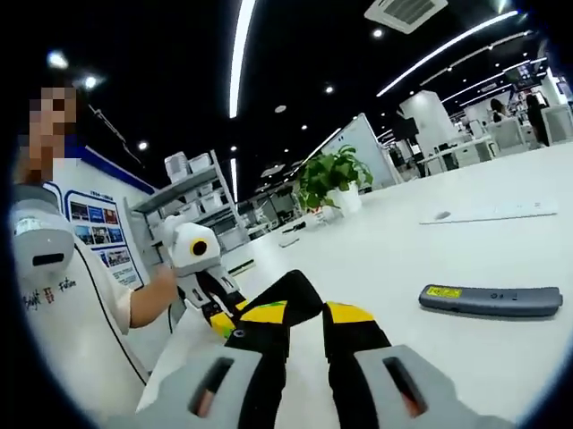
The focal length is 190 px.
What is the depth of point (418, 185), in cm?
75.1
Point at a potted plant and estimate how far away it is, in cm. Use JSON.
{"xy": [329, 180], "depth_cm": 71.2}
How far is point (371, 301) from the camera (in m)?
0.195
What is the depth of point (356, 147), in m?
1.562
